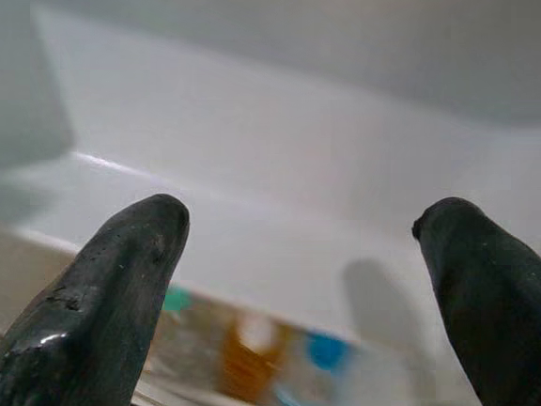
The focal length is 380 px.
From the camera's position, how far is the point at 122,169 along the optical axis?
9.28 inches

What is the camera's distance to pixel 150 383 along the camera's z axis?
0.394 m

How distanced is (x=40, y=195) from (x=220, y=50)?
15.3cm

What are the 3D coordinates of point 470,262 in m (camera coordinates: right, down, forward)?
(0.041, 0.012, 0.077)

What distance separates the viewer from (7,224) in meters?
0.216

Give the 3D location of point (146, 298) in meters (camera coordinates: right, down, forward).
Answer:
(-0.024, 0.019, 0.073)

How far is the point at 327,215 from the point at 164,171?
0.100 metres

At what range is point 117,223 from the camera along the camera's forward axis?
7.5cm

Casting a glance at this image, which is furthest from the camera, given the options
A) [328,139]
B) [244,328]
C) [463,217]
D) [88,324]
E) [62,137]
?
[244,328]

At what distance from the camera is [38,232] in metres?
0.213

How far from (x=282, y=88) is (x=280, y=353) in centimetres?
25.7

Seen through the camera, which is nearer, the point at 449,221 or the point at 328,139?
the point at 449,221

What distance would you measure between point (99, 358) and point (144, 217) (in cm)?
3.0

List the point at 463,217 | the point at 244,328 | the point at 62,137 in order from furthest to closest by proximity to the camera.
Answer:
1. the point at 244,328
2. the point at 62,137
3. the point at 463,217

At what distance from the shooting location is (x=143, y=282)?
7.1 centimetres

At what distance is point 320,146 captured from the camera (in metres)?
0.174

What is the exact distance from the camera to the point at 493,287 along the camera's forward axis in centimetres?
6.9

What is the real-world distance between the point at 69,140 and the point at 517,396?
249mm

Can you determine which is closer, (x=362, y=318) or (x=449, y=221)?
(x=449, y=221)

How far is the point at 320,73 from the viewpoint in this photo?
0.486ft

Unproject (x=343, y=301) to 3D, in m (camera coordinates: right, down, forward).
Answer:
(0.036, 0.050, 0.189)
